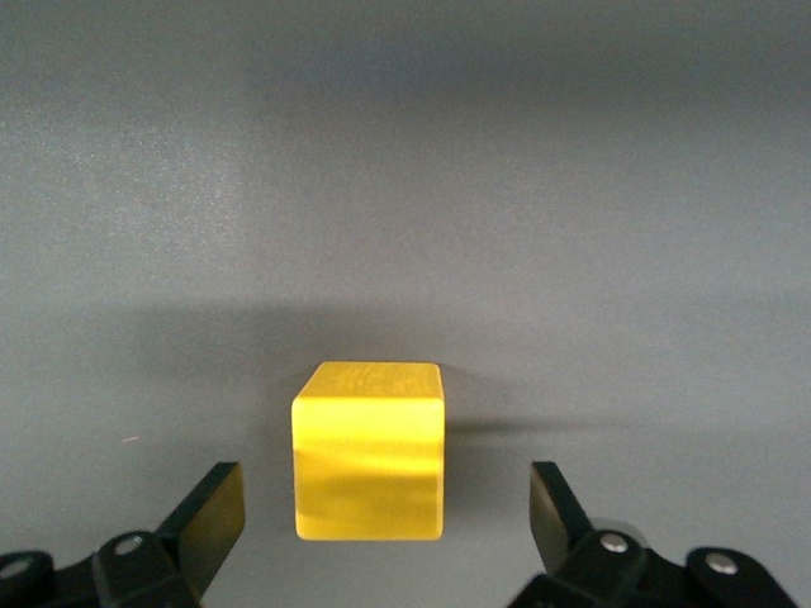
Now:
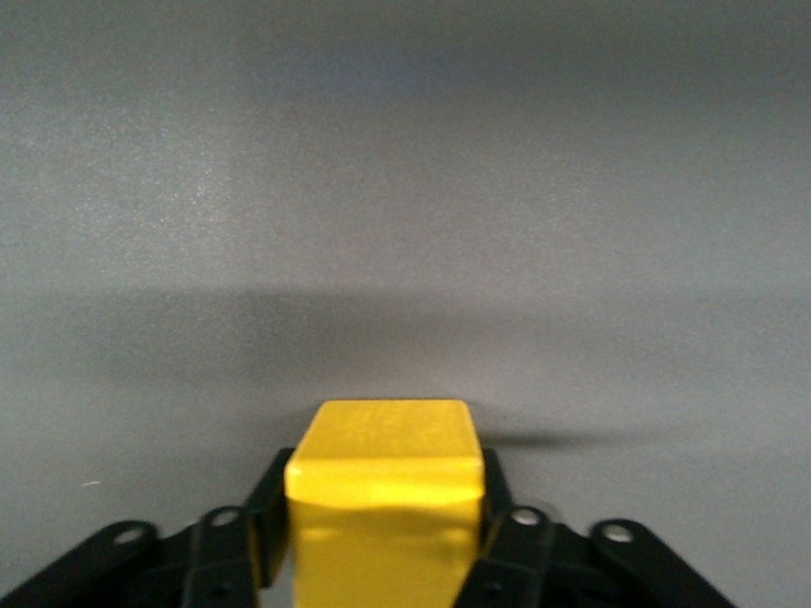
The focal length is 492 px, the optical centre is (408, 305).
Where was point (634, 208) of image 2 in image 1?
[574, 200]
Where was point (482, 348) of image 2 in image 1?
[452, 319]
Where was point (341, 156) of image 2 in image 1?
[332, 163]
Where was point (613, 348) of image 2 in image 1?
[561, 317]
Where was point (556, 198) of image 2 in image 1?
[510, 193]
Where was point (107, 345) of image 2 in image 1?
[142, 323]
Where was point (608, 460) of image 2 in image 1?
[560, 410]
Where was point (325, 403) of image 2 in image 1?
[323, 363]
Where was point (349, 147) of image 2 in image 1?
[338, 155]
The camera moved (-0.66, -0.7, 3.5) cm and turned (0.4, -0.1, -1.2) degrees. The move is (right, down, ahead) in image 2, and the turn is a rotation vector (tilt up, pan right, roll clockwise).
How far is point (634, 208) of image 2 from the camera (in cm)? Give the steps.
In image 1: (574, 200)
Lens distortion: small
Without the rotation = (574, 200) rotated by (-0.4, 0.1, 1.2) degrees = (577, 207)
Shift in x = 577 − 634 = -57 px
Pixels from centre = 577 − 408 = 169 px
Depth = (focal length × move right − pixels from centre × move ahead) / shift = (492 × (-0.66) − 169 × 3.5) / (-57) = (-324.72 − 591.5) / (-57) = -916.22 / (-57) = 16.1 cm
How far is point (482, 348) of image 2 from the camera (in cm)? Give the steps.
In image 1: (452, 319)
Lens distortion: small
Without the rotation = (452, 319) rotated by (-0.4, 0.1, 1.2) degrees = (453, 323)
Shift in x = 453 − 482 = -29 px
Pixels from centre = 453 − 408 = 45 px
Depth = (focal length × move right − pixels from centre × move ahead) / shift = (492 × (-0.66) − 45 × 3.5) / (-29) = (-324.72 − 157.5) / (-29) = -482.22 / (-29) = 16.6 cm
